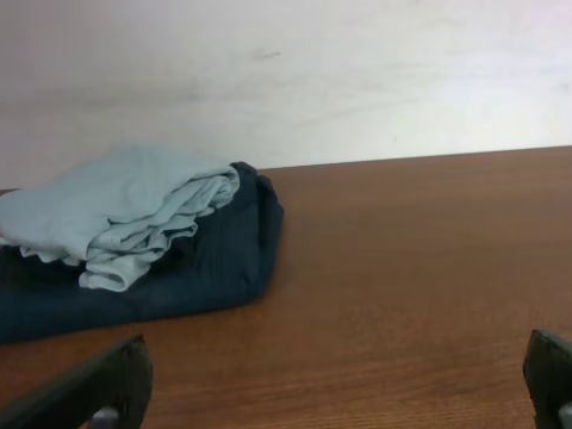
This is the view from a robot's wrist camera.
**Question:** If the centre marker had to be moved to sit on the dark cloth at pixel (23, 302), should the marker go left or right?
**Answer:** left

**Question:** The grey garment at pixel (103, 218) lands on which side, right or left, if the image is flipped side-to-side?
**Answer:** right

